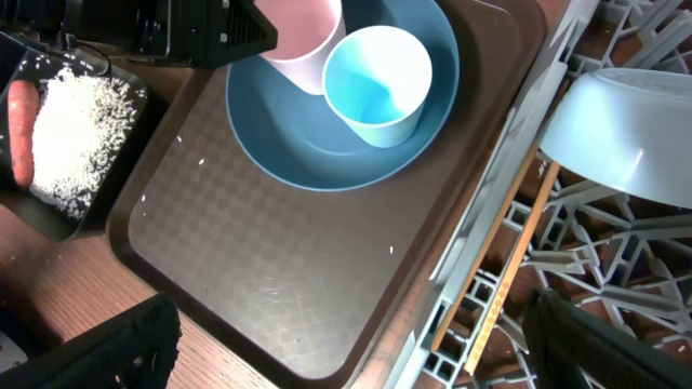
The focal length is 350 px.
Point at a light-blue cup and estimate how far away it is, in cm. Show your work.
Position in the image: (378, 68)
Opposite edges: (345, 120), (420, 42)
Apparent size = √((420 - 345)² + (120 - 42)²) = 108 px
True size ≈ 8.1 cm
Distance = focal length · true size / apparent size = 350 · 8.1 / 108 = 26.2 cm
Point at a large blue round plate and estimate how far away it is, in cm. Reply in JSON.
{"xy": [298, 142], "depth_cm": 34.1}
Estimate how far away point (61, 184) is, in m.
0.400
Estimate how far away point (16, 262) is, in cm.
40.2
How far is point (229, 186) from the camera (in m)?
0.353
